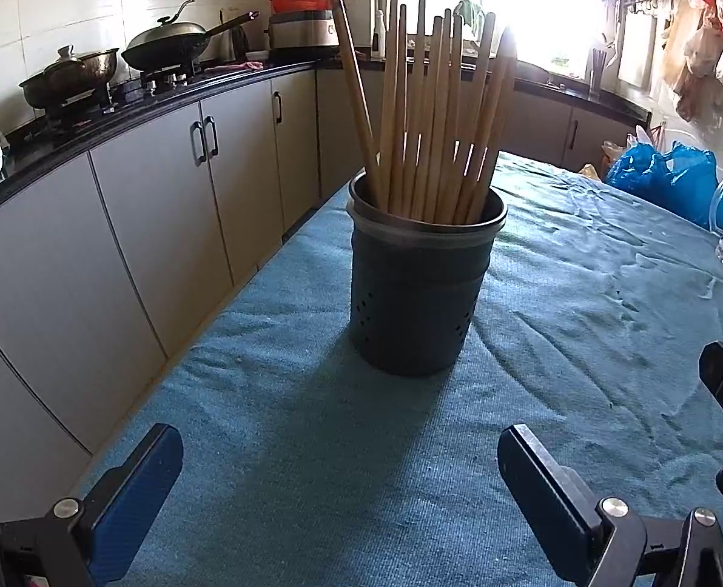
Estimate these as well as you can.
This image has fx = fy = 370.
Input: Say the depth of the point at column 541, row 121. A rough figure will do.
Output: 50 inches
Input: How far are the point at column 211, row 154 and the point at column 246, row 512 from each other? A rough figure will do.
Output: 43 inches
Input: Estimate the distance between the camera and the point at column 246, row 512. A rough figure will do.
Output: 6 inches
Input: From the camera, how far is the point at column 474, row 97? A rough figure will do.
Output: 8 inches
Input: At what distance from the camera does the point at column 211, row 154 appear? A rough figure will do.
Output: 40 inches
